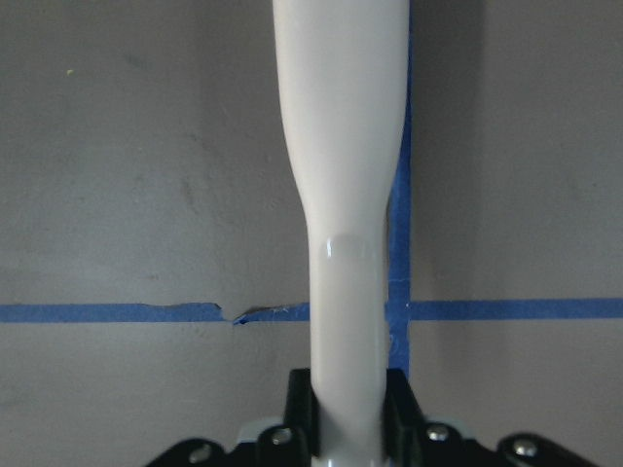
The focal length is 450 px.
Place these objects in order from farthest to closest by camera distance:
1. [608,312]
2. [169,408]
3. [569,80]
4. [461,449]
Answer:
1. [169,408]
2. [608,312]
3. [569,80]
4. [461,449]

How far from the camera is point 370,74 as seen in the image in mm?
129

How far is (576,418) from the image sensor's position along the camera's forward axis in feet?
0.715

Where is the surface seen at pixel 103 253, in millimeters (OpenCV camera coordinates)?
(-98, 9, 212)

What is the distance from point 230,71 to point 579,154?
0.477 feet

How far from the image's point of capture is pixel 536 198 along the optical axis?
0.189 meters

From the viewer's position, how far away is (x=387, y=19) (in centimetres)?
12.9

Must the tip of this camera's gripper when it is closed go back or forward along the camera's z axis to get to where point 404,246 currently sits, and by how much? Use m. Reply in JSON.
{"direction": "forward", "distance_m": 0.039}

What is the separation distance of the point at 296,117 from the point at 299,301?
101 mm

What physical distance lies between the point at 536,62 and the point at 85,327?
235 mm

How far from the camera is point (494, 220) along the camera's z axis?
0.632ft

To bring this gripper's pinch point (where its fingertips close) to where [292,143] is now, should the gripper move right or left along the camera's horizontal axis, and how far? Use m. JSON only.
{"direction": "left", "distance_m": 0.018}

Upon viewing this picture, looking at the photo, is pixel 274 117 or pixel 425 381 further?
pixel 425 381

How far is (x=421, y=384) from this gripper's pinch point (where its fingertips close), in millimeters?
73

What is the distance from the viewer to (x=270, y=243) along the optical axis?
0.204 metres

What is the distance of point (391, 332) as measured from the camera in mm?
212

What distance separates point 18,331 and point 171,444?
0.322 ft

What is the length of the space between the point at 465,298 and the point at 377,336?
8.4 cm

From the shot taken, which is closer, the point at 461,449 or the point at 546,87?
the point at 461,449

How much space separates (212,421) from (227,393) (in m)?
0.020

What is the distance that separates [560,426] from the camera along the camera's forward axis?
0.721ft

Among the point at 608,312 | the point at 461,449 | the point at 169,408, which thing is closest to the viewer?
the point at 461,449

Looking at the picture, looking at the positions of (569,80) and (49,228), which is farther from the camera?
(49,228)

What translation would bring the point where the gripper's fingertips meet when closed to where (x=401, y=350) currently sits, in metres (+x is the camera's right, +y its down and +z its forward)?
(0.030, -0.003, 0.054)

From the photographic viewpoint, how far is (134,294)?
0.217m

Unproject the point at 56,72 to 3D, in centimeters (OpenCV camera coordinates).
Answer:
(-10.8, -6.9, 19.0)

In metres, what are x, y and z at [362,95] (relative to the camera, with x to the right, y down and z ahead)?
(0.014, -0.040, 0.129)
